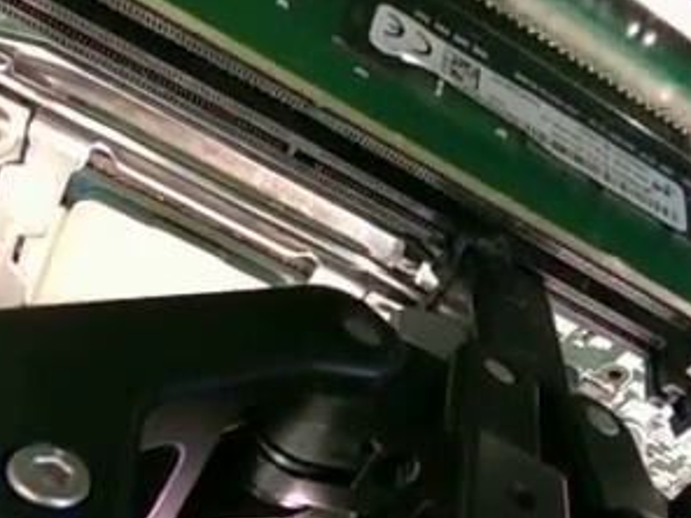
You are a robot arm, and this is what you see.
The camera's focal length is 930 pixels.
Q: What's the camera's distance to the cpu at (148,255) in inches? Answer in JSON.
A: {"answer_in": 6.4}
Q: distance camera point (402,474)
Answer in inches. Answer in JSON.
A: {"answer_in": 4.2}
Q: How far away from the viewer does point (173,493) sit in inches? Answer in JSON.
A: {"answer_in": 4.0}
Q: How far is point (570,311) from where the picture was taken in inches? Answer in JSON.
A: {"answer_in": 6.1}
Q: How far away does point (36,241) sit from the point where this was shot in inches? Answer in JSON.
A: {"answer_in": 6.5}
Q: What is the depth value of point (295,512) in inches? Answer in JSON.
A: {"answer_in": 4.4}
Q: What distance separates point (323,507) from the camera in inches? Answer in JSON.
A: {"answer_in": 4.5}
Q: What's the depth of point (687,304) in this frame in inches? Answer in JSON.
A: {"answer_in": 4.4}
